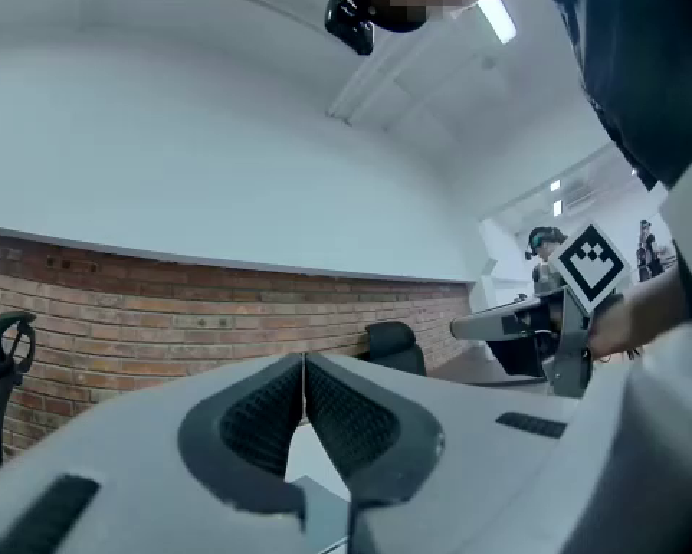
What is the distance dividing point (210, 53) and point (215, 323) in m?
1.891

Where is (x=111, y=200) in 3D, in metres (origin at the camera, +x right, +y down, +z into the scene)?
(-0.825, -0.252, 0.464)

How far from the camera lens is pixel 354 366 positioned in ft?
0.330

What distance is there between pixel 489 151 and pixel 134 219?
3.517 m

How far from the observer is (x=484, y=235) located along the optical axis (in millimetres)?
2547

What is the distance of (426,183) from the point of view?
2.335 metres

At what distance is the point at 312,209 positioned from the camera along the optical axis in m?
1.095

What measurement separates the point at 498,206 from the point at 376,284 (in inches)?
81.82

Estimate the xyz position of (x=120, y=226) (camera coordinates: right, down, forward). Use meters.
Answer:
(-0.763, -0.152, 0.482)

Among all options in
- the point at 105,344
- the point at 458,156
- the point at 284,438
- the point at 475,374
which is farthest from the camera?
the point at 458,156

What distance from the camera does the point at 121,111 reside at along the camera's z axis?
0.484 m

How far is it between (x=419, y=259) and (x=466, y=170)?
6.301 ft

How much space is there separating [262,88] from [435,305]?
222.6 cm

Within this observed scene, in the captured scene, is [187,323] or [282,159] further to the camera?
[282,159]

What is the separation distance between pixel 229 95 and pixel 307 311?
4.521 ft

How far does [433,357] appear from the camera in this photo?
169.0 centimetres

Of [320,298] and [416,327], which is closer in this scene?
[320,298]

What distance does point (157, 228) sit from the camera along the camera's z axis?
0.575 meters

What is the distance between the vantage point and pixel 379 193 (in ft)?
5.148

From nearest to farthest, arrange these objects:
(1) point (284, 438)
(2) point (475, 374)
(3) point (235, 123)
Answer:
(1) point (284, 438)
(3) point (235, 123)
(2) point (475, 374)

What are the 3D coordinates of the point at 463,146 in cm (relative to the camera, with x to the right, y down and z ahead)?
(170.6, -172.4, 259.2)

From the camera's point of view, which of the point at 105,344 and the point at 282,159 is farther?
the point at 282,159

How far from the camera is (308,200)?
1.091m
